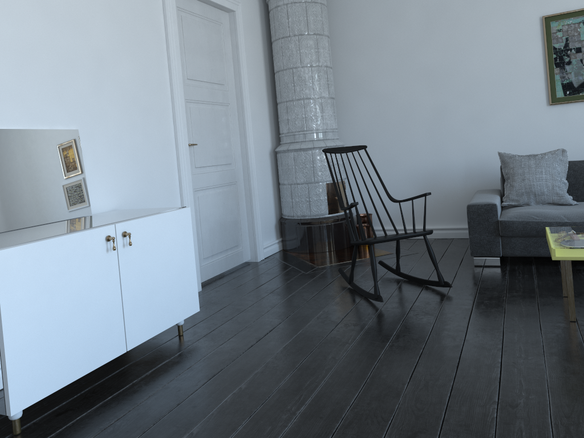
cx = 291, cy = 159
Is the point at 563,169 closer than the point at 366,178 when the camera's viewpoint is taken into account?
Yes

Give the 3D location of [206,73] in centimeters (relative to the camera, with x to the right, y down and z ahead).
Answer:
(-73, -73, 430)

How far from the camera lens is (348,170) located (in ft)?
17.8

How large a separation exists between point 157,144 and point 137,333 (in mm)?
1473

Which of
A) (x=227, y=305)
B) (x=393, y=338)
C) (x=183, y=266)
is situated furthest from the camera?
(x=227, y=305)

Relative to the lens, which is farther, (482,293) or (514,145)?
(514,145)

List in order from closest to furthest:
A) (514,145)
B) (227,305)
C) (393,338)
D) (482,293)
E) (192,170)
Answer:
(393,338), (482,293), (227,305), (192,170), (514,145)

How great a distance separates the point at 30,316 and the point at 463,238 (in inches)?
159

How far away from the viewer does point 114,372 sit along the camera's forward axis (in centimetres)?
246

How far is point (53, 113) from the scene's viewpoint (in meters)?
2.78

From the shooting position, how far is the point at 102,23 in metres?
3.17

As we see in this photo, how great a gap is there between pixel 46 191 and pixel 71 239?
649mm

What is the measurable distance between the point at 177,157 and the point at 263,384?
199 cm

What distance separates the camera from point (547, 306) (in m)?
2.84

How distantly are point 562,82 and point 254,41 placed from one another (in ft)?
9.52

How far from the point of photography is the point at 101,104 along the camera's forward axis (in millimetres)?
3110

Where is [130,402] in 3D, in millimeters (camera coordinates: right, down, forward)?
(-682, 1033, 2127)

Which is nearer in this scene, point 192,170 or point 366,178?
point 192,170

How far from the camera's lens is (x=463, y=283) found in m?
3.44

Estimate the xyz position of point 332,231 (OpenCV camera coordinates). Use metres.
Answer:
(0.39, 0.70, 4.90)

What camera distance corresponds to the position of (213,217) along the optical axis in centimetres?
423

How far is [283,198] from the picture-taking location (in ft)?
16.8

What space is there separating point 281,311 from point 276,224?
6.57 feet
